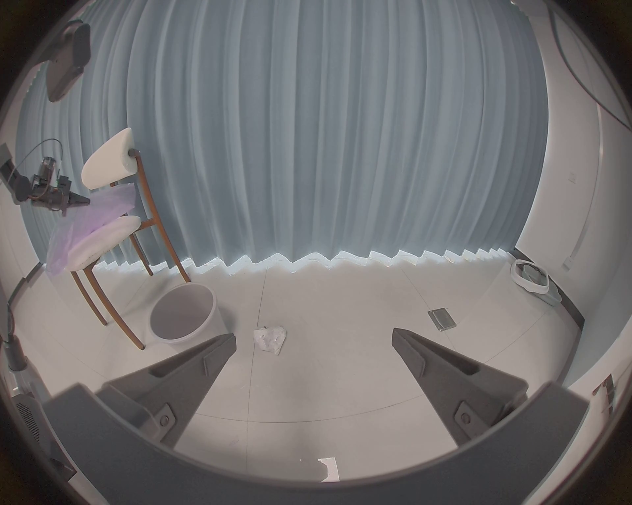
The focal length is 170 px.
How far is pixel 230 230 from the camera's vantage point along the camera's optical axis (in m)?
0.82

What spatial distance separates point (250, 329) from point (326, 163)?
758mm

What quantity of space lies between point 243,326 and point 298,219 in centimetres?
53.5

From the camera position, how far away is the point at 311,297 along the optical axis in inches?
28.99

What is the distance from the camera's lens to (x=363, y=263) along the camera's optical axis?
931 mm

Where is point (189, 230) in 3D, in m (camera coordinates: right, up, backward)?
(-0.658, 0.120, -0.768)

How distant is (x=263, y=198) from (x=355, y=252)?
1.911 feet

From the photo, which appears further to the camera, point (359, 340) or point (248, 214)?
point (248, 214)

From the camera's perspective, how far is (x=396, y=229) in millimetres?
894

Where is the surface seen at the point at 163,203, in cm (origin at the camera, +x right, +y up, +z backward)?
(-79.5, 26.0, -68.7)

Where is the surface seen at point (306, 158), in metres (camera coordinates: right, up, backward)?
(-0.035, 0.403, -0.671)

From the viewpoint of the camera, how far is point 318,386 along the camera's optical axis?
437 millimetres

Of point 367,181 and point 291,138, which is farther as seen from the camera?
point 367,181

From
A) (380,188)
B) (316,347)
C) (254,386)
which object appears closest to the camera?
(254,386)

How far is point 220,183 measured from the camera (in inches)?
26.97

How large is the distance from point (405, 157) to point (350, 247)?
1.799 ft

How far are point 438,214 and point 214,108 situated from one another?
1.22m

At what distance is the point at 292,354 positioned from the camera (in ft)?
1.72

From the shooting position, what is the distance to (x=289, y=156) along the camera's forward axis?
62.9cm

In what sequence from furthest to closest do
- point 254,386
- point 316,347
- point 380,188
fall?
point 380,188 > point 316,347 > point 254,386

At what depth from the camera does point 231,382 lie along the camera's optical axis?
0.43 metres

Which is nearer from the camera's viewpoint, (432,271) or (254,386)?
(254,386)

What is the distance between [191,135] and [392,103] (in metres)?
0.87
